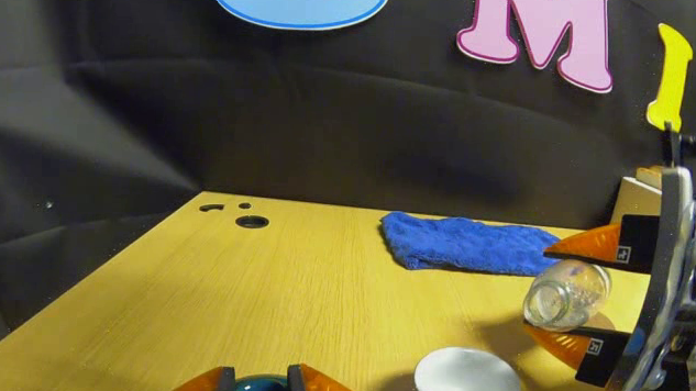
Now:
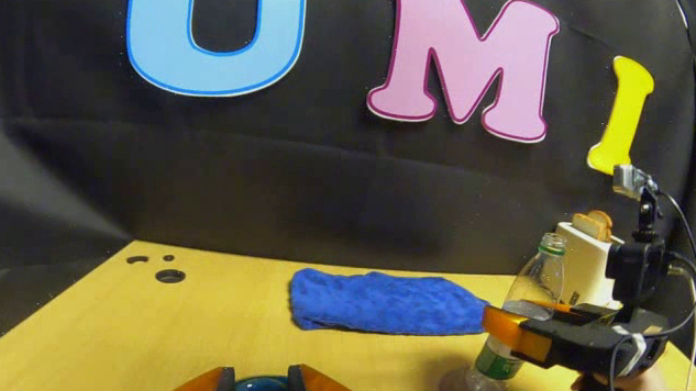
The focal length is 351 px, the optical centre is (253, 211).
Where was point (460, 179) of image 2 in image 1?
[539, 127]
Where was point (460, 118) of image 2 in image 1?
[539, 63]
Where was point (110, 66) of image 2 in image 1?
[190, 6]
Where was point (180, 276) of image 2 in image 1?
[263, 221]
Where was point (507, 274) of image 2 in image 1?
[577, 229]
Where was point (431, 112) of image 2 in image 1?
[514, 56]
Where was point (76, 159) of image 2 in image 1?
[147, 102]
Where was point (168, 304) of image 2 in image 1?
[260, 248]
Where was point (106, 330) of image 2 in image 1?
[197, 274]
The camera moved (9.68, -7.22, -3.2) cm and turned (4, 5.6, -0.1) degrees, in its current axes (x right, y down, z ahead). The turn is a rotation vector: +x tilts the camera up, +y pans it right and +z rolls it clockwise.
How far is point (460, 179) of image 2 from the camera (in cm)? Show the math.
Match in image 1: (539, 127)
Lens distortion: too large to triangulate
Depth by eye ≈ 55.5 cm
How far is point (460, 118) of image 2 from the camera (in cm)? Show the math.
Match in image 1: (539, 63)
Lens distortion: too large to triangulate
Depth by eye ≈ 50.6 cm
